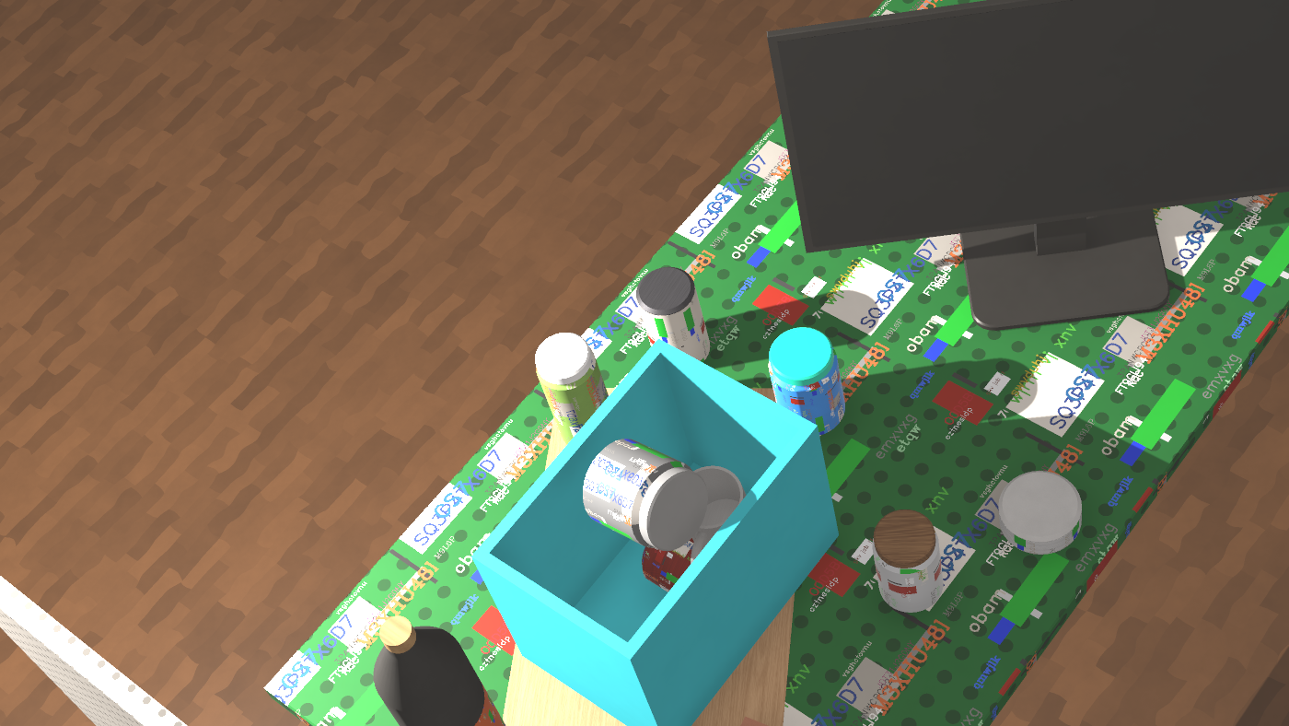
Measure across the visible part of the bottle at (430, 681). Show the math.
Actual size ≈ 8.5 cm
Edges: (387, 706), (468, 660)
Size in the image = √((468 - 387)² + (706 - 660)²) = 93 px
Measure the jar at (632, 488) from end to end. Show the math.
Actual size ≈ 12.2 cm
Edges: (589, 467), (701, 523)
Size in the image = √((701 - 589)² + (523 - 467)²) = 125 px
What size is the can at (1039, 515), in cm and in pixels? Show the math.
Actual size ≈ 8.9 cm
Edges: (1039, 471), (1039, 554)
Size in the image = 554 - 471 = 83 px
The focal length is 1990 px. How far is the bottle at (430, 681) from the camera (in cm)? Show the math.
Depth = focal length × actual size / size in the image = 1990 × 8.5 / 93 = 181.9 cm
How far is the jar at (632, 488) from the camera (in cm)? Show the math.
Depth = focal length × actual size / size in the image = 1990 × 12.2 / 125 = 194.2 cm
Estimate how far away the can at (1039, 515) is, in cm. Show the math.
Depth = focal length × actual size / size in the image = 1990 × 8.9 / 83 = 213.4 cm
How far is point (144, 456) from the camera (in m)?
3.52
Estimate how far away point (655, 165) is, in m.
3.69
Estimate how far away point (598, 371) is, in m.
2.15
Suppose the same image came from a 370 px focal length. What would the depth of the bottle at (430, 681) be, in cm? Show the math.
Depth = focal length × actual size / size in the image = 370 × 8.5 / 93 = 33.8 cm
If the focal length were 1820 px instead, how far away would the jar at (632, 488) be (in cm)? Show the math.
Depth = focal length × actual size / size in the image = 1820 × 12.2 / 125 = 177.6 cm
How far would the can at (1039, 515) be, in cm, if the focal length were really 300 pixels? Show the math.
Depth = focal length × actual size / size in the image = 300 × 8.9 / 83 = 32.2 cm
